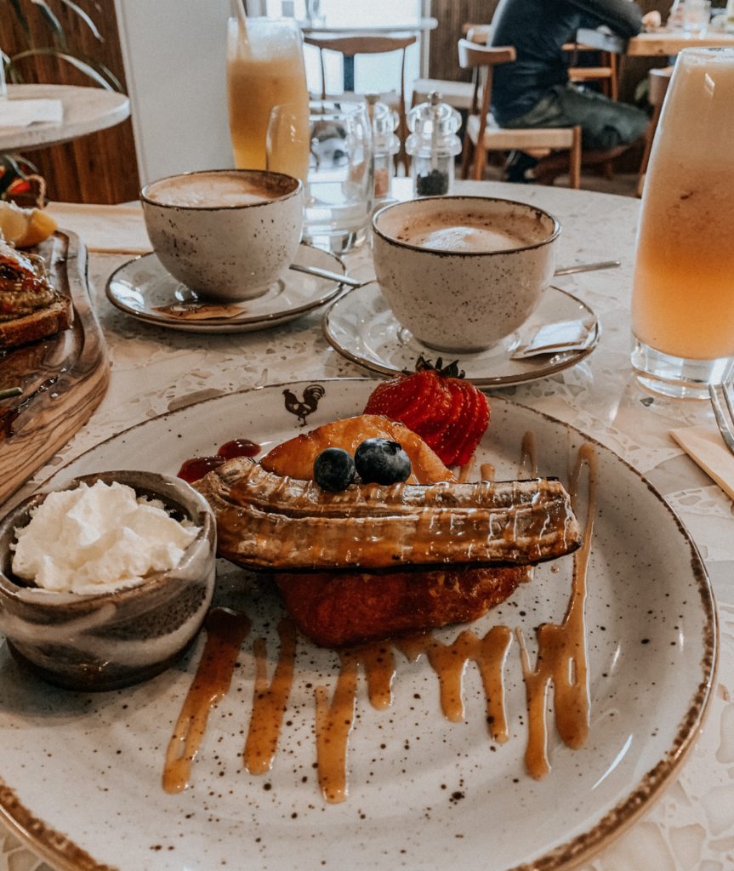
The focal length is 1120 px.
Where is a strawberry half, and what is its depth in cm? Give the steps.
Location: (435, 408)
Edge pixels: (383, 382), (483, 434)
Apparent span = √((483 - 383)² + (434 - 382)²) = 113 px
Real span ≈ 5.2 cm
Distance from the camera = focal length × real span / apparent span = 1120 × 5.2 / 113 = 51.5 cm
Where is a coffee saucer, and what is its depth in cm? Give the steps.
Location: (486, 367)
Edge pixels: (324, 333), (595, 344)
Apparent span = √((595 - 324)² + (344 - 333)²) = 271 px
Real span ≈ 14.8 cm
Distance from the camera = focal length × real span / apparent span = 1120 × 14.8 / 271 = 61.2 cm
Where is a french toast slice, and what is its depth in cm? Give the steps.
Location: (395, 589)
Edge pixels: (310, 433), (423, 629)
Apparent span = √((423 - 310)² + (629 - 433)²) = 226 px
Real span ≈ 8.8 cm
Distance from the camera = focal length × real span / apparent span = 1120 × 8.8 / 226 = 43.6 cm
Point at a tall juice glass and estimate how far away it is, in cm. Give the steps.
Location: (264, 85)
Edge pixels: (258, 167), (265, 19)
Apparent span = √((265 - 258)² + (167 - 19)²) = 148 px
Real span ≈ 10.5 cm
Distance from the camera = focal length × real span / apparent span = 1120 × 10.5 / 148 = 79.5 cm
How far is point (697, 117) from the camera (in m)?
0.532
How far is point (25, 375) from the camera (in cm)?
57.3
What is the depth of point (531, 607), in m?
0.446
